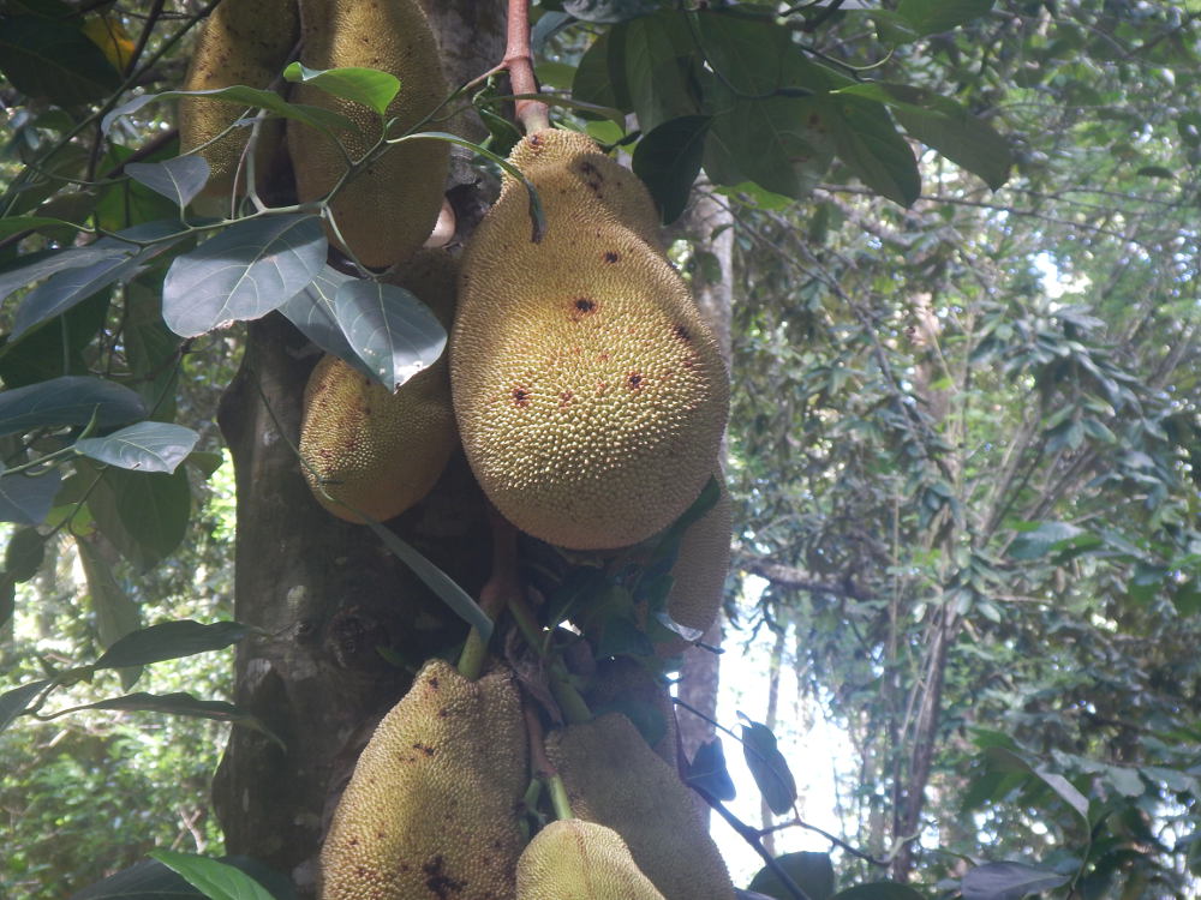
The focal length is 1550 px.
Before the grasp: does the jackfruit at <584, 358> fit within a 0.2 meters grip aperture? True or false? Answer: False.
